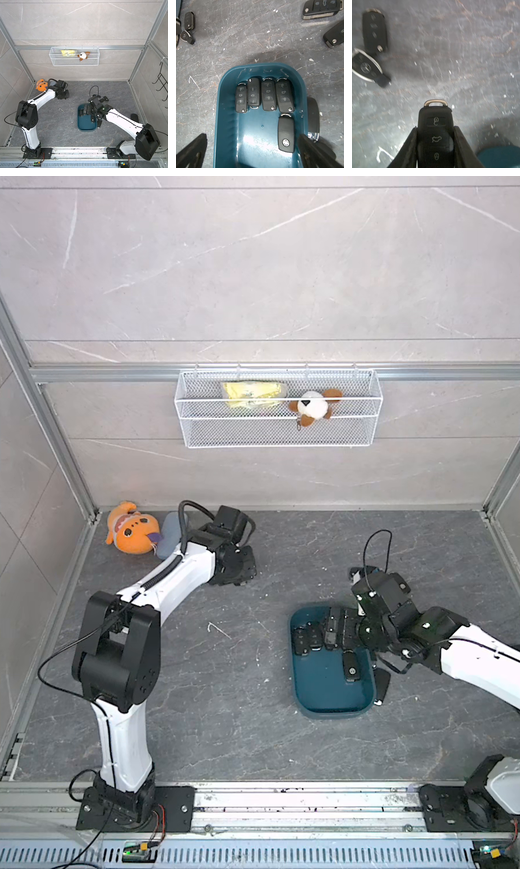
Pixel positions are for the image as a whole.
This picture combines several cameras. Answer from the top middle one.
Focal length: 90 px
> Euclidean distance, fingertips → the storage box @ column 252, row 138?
Roughly 150mm
